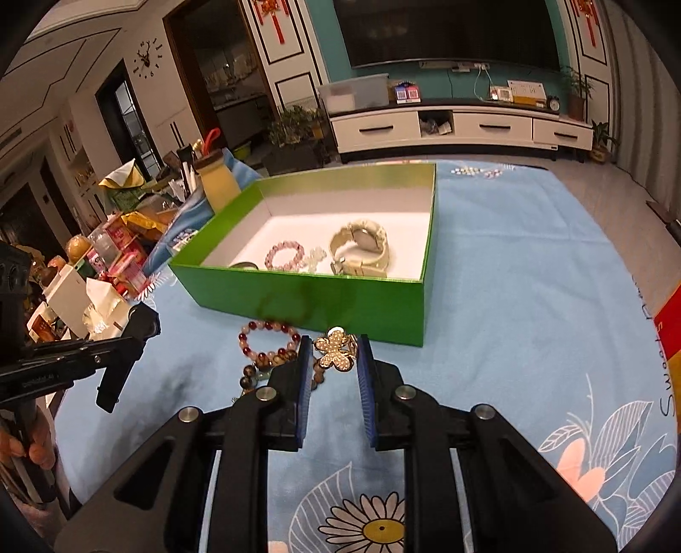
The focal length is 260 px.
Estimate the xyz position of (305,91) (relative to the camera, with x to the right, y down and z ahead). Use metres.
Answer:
(-0.246, -1.473, 1.692)

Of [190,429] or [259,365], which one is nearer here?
[190,429]

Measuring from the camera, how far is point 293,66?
1.552m

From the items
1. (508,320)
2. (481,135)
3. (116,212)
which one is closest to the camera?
(508,320)

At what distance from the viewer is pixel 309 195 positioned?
0.372 meters

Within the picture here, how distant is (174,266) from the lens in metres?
0.253

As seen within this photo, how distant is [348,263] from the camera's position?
0.260 metres

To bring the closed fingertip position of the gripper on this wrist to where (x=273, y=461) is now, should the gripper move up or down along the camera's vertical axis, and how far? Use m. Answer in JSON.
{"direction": "down", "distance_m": 0.098}

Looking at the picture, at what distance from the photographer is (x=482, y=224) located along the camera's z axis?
0.944 feet

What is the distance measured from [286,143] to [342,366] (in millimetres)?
2081

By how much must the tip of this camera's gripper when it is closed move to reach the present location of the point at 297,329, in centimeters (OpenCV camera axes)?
(-3.8, 1.3, 11.3)

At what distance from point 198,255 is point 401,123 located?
1658mm

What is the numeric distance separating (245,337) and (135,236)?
424 millimetres

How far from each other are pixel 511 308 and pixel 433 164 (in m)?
0.186

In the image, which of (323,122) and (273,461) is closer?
(273,461)

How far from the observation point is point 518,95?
48.49 inches

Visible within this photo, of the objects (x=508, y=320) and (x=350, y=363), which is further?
(x=508, y=320)

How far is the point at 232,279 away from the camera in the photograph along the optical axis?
0.724 ft

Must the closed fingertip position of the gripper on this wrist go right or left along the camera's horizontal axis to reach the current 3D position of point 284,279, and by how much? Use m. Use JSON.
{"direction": "left", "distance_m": 0.040}

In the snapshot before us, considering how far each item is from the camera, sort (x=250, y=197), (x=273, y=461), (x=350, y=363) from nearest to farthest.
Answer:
(x=350, y=363), (x=273, y=461), (x=250, y=197)

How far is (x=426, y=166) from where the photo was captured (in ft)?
0.926

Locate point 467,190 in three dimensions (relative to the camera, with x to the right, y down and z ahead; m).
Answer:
(0.202, -0.134, 0.355)

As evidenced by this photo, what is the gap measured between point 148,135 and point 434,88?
308.0 cm

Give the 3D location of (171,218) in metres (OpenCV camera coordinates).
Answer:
(-0.370, -0.131, 0.493)

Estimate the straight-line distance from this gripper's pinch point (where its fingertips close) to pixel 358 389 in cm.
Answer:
7.5

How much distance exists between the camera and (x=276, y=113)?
6.124 feet

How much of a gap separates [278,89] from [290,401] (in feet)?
7.619
